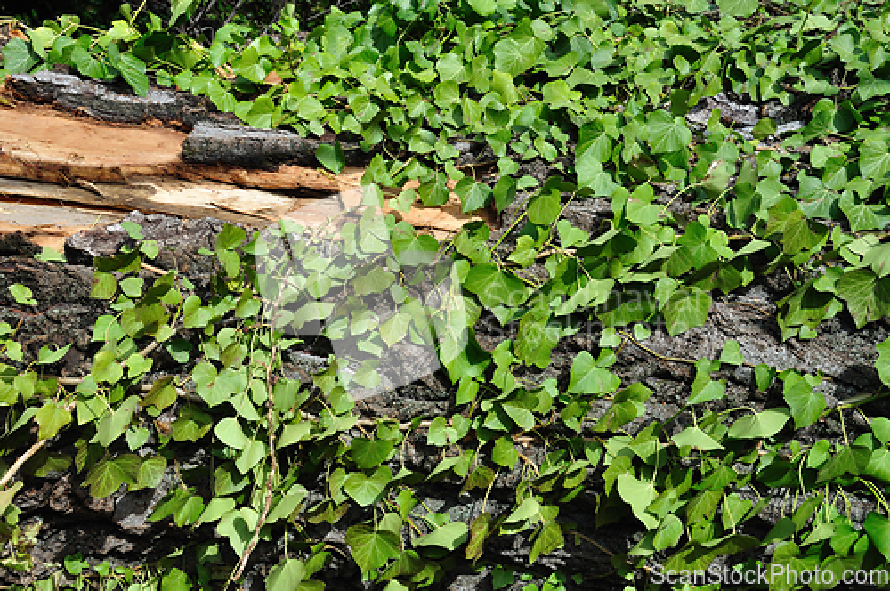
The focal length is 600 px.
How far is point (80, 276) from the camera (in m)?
0.645
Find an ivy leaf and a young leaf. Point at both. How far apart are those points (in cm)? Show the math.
Ivy leaf: pixel (495, 285), depth ≈ 61.7 cm
Young leaf: pixel (760, 424), depth ≈ 57.2 cm
Offset in the image plane ≈ 28.5 cm
Depth offset = 61.7 − 57.2 = 4.5 cm
Distance = √(offset in the image plane² + depth offset²) = √(28.5² + 4.5²) = 28.9 cm
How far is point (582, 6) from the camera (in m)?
0.793
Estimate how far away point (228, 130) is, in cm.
70.9
